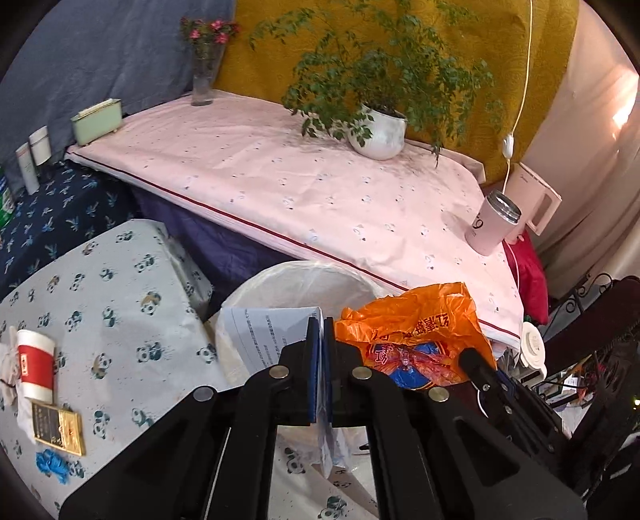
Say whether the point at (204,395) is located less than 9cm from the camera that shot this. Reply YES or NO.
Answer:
YES
